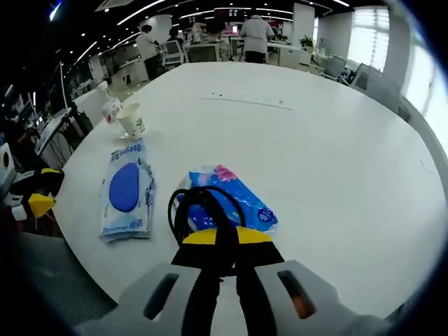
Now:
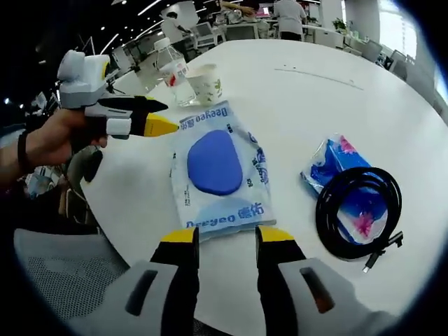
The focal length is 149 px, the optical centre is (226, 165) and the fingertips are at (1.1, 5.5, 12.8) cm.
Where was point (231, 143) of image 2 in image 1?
[137, 173]
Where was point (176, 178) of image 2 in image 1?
[102, 198]
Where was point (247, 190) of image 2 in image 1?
[137, 209]
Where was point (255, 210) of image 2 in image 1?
[138, 223]
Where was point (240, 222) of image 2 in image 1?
[127, 230]
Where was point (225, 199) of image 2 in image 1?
[125, 214]
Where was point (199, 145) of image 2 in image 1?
[118, 175]
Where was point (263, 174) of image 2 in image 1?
[149, 199]
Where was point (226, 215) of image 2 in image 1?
[123, 226]
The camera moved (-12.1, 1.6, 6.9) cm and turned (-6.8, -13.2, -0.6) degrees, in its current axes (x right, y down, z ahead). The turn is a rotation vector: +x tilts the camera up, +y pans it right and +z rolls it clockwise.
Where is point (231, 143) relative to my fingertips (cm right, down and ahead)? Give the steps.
In image 1: (137, 173)
Lens distortion: too large to triangulate
Depth by eye ≈ 21.5 cm
Right of the camera = (x - centre x) * depth / focal length = (231 - 226) * 21.5 / 149 = 0.7 cm
Down from the camera = (y - centre y) * depth / focal length = (143 - 165) * 21.5 / 149 = -3.2 cm
From the fingertips = (right, down, depth) - fingertips = (0.7, -3.2, 21.5) - (1.1, 5.5, 12.8) = (-0.4, -8.7, 8.7) cm
Between the fingers? no
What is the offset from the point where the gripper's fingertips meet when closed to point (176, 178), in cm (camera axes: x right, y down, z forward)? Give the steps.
In image 1: (102, 198)
Lens distortion: too large to triangulate
Depth by eye ≈ 20.4 cm
Right of the camera ≈ -7.2 cm
Down from the camera ≈ 1.9 cm
From the fingertips = (right, down, depth) - fingertips = (-7.2, 1.9, 20.4) - (1.1, 5.5, 12.8) = (-8.3, -3.6, 7.6) cm
Between the fingers? no
